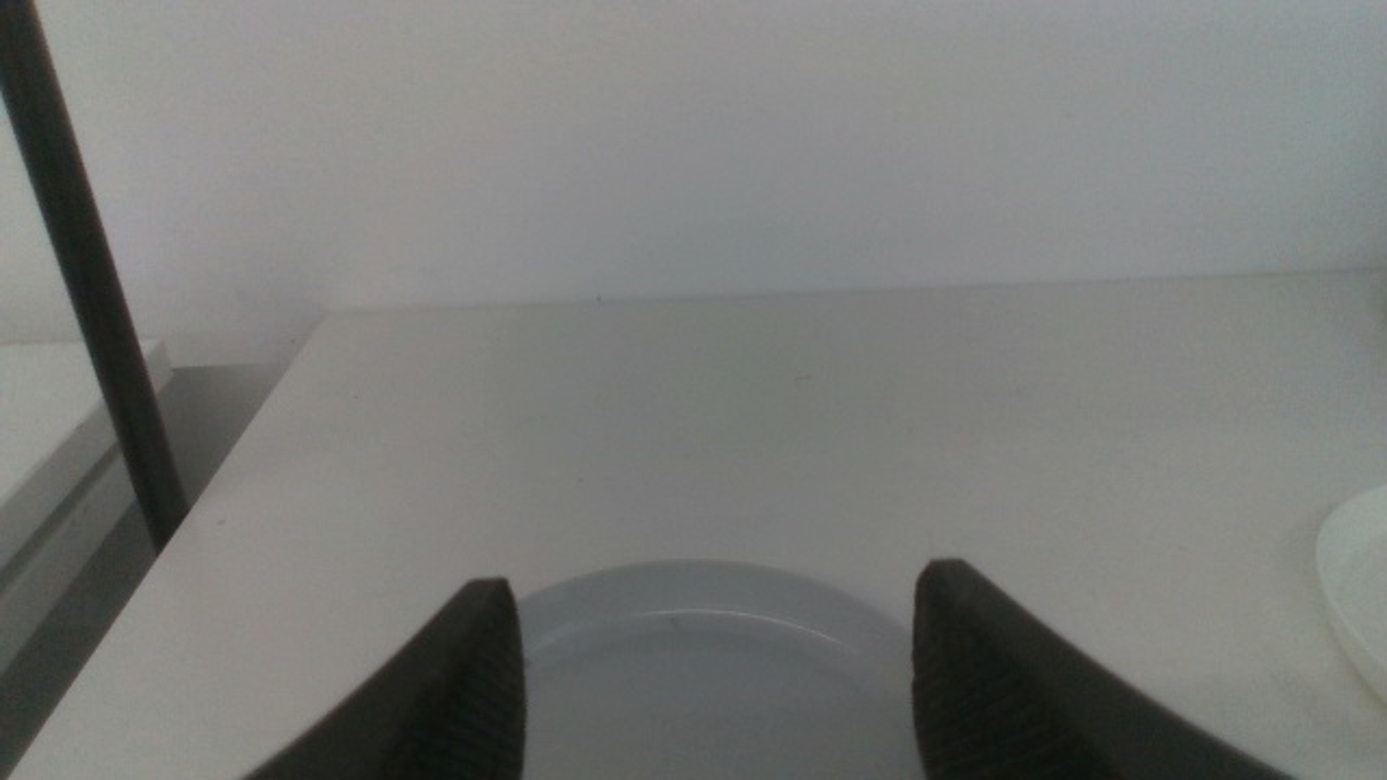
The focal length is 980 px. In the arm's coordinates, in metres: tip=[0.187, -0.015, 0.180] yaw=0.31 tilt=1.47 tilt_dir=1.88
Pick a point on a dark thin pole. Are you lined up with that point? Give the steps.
Dark thin pole: pixel (89, 282)
Going straight down, the gripper lands: below the picture
Gap right in the picture ≈ -0.245 m
Gap up in the picture ≈ 0.281 m
Picture right, in the arm's axes = (cos(yaw), sin(yaw)) = (cos(0.31), sin(0.31)) = (0.952, 0.305)
Picture up, in the arm's axes = (-sin(yaw), cos(yaw)) = (-0.305, 0.952)
Move = gap right × picture right + gap up × picture up = -0.245 × (0.952, 0.305) + 0.281 × (-0.305, 0.952) = (-0.319, 0.193) m
Target = tip + move = (0.187, -0.015) + (-0.319, 0.193) = (-0.132, 0.178) m
Distance to move = √((-0.319)² + 0.193²) = 0.373 m
Lined up (within 0.02 m)? 0.373 ≥ 0.02, so no
